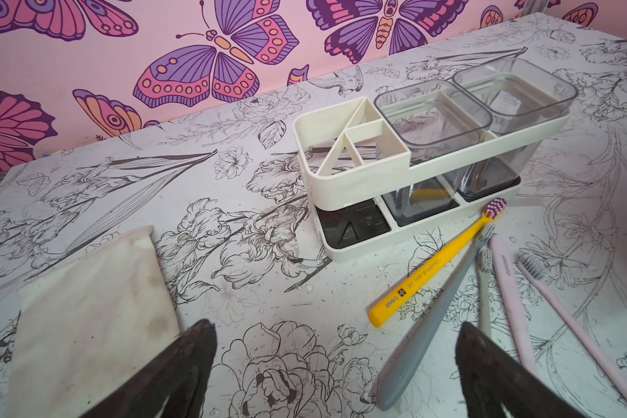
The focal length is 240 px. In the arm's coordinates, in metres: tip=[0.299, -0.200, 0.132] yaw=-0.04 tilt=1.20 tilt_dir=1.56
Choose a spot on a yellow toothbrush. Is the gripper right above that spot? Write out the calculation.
Yellow toothbrush: pixel (413, 283)
Where the gripper would land: (348, 381)
Error right in the image ≈ 0.060 m
Error up in the image ≈ 0.065 m
Image right, in the arm's axes = (cos(yaw), sin(yaw)) = (cos(-0.04), sin(-0.04)) = (0.999, -0.040)
Image up, in the arm's axes = (-sin(yaw), cos(yaw)) = (0.040, 0.999)
Move = error right × image right + error up × image up = 0.060 × (0.999, -0.040) + 0.065 × (0.040, 0.999) = (0.063, 0.063) m
Target = tip + move = (0.299, -0.200) + (0.063, 0.063) = (0.362, -0.137) m
Distance to move = √(0.063² + 0.063²) = 0.089 m
Lined up (within 0.02 m)? 0.089 ≥ 0.02, so no
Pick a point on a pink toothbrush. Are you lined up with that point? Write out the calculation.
Pink toothbrush: pixel (499, 251)
Where the gripper would land: (348, 381)
Error right in the image ≈ 0.150 m
Error up in the image ≈ 0.094 m
Image right, in the arm's axes = (cos(yaw), sin(yaw)) = (cos(-0.04), sin(-0.04)) = (0.999, -0.040)
Image up, in the arm's axes = (-sin(yaw), cos(yaw)) = (0.040, 0.999)
Move = error right × image right + error up × image up = 0.150 × (0.999, -0.040) + 0.094 × (0.040, 0.999) = (0.154, 0.088) m
Target = tip + move = (0.299, -0.200) + (0.154, 0.088) = (0.453, -0.112) m
Distance to move = √(0.154² + 0.088²) = 0.177 m
Lined up (within 0.02 m)? 0.177 ≥ 0.02, so no
